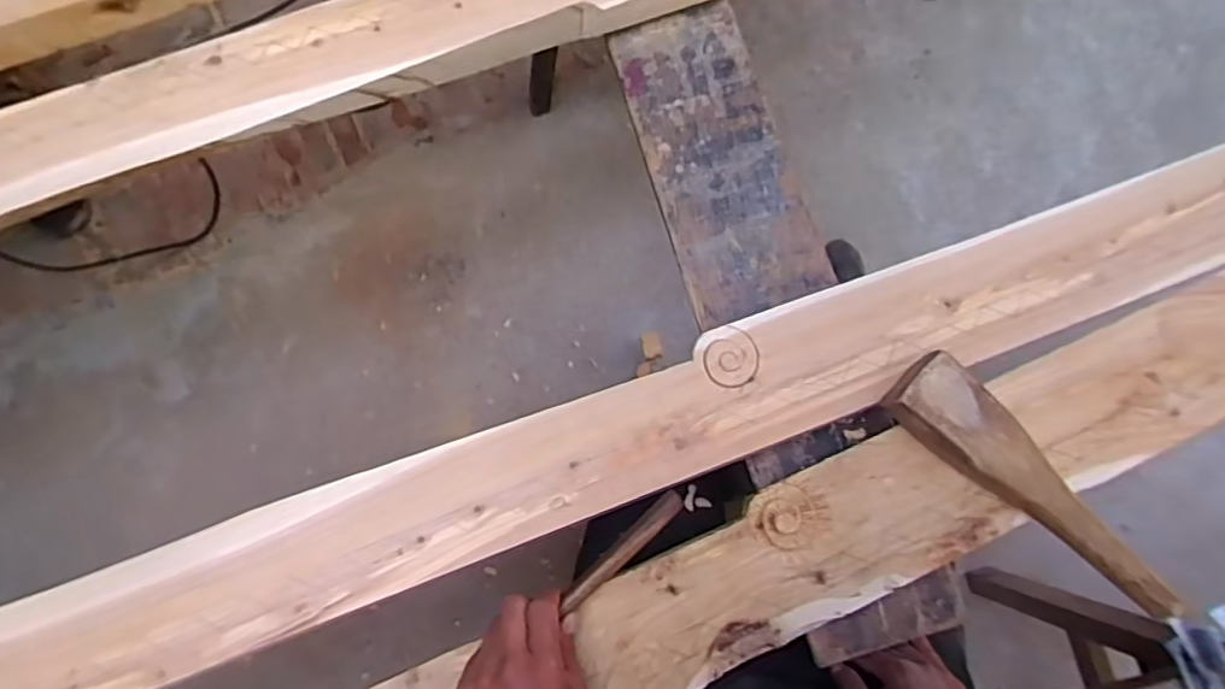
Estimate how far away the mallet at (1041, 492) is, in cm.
58.5
